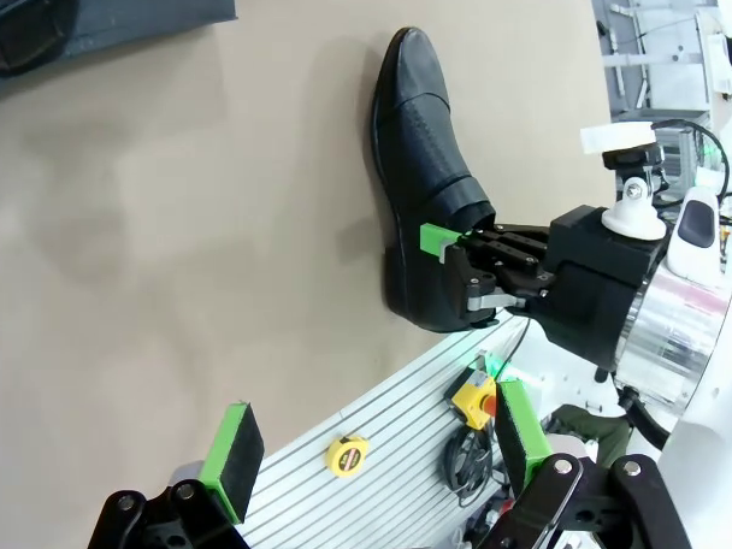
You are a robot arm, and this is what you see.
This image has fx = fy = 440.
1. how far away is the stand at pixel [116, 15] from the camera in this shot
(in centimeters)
18.6cm.
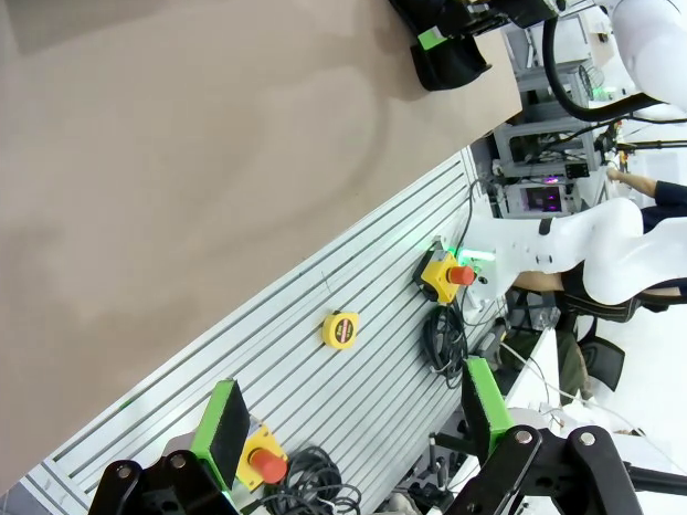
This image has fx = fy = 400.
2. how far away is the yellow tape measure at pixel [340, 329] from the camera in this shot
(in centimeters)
63.3cm.
